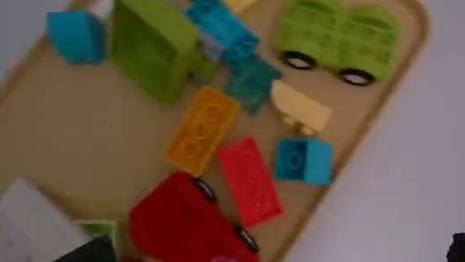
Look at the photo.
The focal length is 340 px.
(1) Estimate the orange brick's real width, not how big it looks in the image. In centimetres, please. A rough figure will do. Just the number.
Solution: 3
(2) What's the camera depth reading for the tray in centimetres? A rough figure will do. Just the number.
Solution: 28
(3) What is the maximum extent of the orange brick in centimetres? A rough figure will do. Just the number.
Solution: 6
